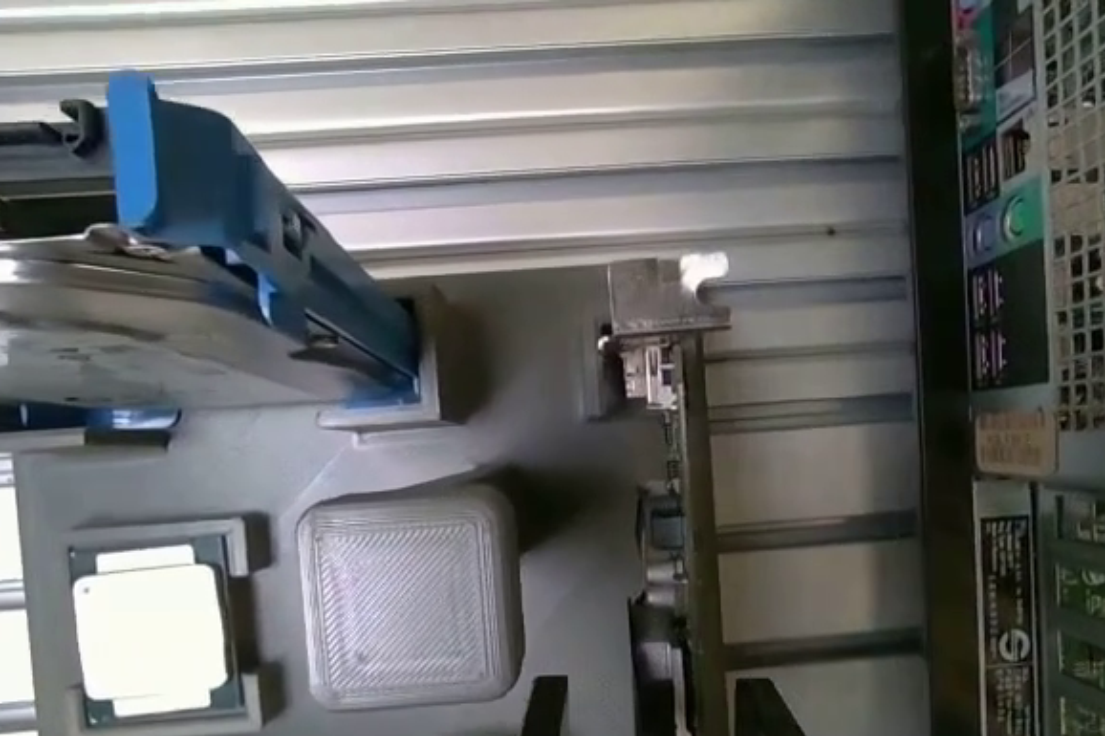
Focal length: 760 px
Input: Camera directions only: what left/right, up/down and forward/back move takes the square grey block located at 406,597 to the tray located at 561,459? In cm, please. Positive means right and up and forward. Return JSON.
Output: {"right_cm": 1.4, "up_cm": 2.0, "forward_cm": 14.3}
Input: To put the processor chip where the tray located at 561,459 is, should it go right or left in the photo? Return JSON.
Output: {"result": "right"}
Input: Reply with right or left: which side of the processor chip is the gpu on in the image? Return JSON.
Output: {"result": "right"}
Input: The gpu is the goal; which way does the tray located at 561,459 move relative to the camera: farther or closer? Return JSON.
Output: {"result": "closer"}
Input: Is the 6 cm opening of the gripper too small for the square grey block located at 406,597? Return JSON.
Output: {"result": false}
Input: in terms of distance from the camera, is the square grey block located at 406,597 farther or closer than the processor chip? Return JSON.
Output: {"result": "closer"}
